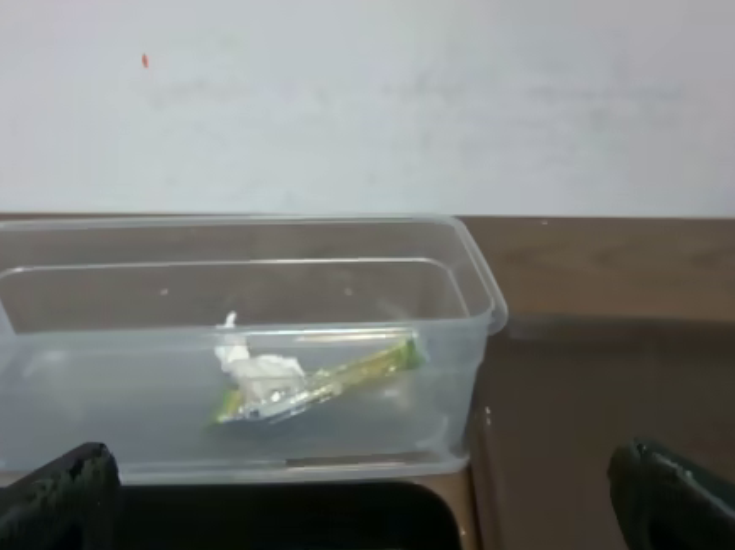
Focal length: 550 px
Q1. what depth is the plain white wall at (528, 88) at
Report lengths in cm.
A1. 56.2

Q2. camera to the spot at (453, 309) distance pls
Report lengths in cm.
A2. 34.2

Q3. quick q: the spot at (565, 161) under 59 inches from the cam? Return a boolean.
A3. True

